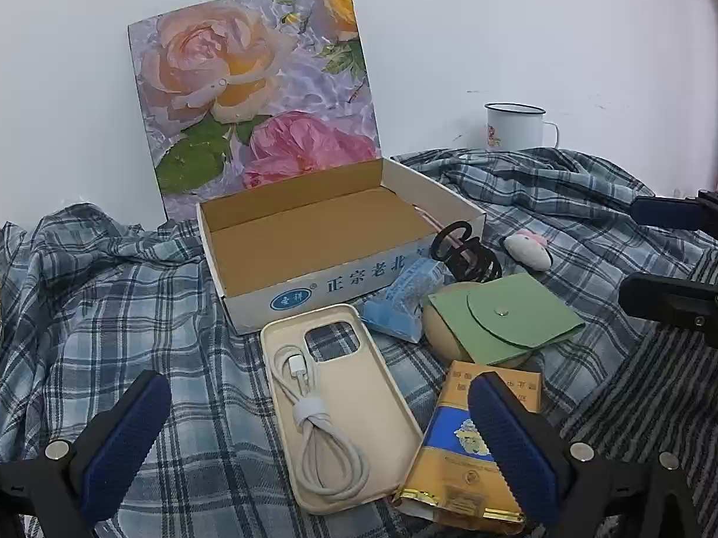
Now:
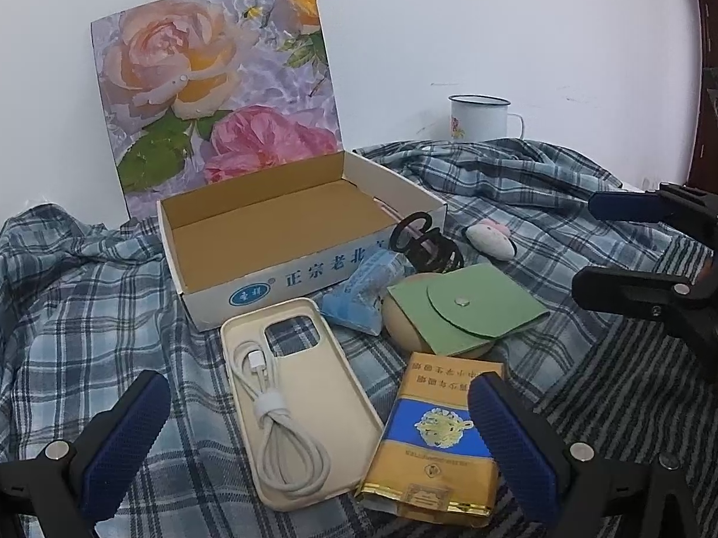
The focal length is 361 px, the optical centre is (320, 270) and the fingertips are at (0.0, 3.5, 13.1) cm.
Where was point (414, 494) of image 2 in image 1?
[451, 501]
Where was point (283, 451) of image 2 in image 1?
[322, 455]
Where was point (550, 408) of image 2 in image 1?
[584, 418]
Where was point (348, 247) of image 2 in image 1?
[389, 254]
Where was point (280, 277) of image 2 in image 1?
[321, 282]
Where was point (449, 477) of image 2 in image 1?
[486, 484]
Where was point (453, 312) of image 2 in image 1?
[492, 321]
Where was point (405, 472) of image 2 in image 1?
[444, 479]
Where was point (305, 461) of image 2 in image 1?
[344, 465]
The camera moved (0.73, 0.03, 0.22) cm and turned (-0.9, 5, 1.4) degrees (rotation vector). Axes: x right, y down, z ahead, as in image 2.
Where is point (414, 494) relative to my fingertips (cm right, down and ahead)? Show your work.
In image 1: (451, 501)
Lens distortion: too large to triangulate
Depth by eye: about 11.8 cm
Right of the camera: about 3.7 cm
Down from the camera: about 8.8 cm
From the fingertips = (right, down, depth) - fingertips = (3.7, 8.8, 11.8) - (0.0, 3.5, 13.1) = (3.7, 5.3, -1.3) cm
Would closing now pinch that exact spot? no
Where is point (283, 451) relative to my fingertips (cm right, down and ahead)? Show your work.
In image 1: (322, 455)
Lens distortion: too large to triangulate
Depth by eye: about 16.5 cm
Right of the camera: about -1.9 cm
Down from the camera: about 9.2 cm
From the fingertips = (right, down, depth) - fingertips = (-1.9, 9.2, 16.5) - (0.0, 3.5, 13.1) = (-1.9, 5.7, 3.4) cm
Would closing now pinch that exact spot? no
